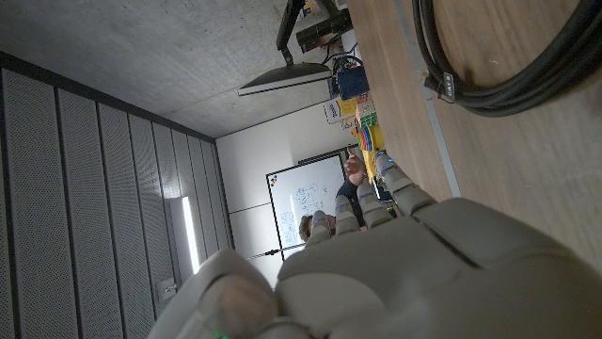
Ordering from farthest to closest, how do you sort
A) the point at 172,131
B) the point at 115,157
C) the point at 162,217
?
the point at 172,131
the point at 162,217
the point at 115,157

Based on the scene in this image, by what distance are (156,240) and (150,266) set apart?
0.693 feet

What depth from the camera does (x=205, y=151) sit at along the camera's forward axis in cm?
293.1

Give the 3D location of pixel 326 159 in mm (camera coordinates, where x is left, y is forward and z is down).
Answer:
(-358, 2466, -169)

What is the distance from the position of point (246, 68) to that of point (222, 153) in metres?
1.560

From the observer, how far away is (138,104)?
2.008 m

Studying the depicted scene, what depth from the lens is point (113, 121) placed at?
5.806 feet

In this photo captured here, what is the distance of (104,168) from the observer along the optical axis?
63.16 inches

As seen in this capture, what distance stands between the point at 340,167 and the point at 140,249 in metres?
2.021

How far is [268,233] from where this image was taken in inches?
114.27

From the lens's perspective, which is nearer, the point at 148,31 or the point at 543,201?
the point at 543,201

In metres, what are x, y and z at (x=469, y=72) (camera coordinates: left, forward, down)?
(-0.147, 0.178, -0.080)

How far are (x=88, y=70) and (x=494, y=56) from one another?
221.7 centimetres

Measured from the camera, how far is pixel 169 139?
7.683 ft

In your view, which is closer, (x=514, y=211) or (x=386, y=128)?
(x=514, y=211)

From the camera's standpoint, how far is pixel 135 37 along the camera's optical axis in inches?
53.87

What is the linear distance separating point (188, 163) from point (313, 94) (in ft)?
5.689

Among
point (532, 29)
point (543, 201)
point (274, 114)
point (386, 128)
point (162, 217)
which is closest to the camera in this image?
point (532, 29)

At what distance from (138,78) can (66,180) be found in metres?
0.854

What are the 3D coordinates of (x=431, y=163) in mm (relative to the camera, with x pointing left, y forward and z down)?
(-188, 292, -15)

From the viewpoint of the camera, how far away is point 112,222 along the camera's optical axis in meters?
1.557

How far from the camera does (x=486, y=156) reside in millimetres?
184

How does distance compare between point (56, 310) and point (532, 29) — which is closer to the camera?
point (532, 29)
